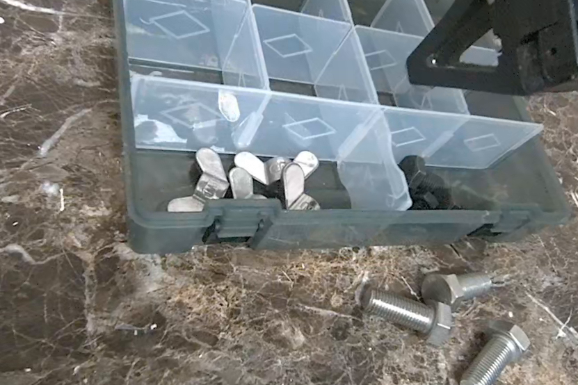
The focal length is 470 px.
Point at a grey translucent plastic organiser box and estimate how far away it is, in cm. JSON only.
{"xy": [189, 29], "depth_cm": 28.6}
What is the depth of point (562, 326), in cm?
34.4
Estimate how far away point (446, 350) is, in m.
0.298
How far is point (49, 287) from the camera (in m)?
0.228
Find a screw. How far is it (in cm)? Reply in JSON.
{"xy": [509, 342], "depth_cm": 29.3}
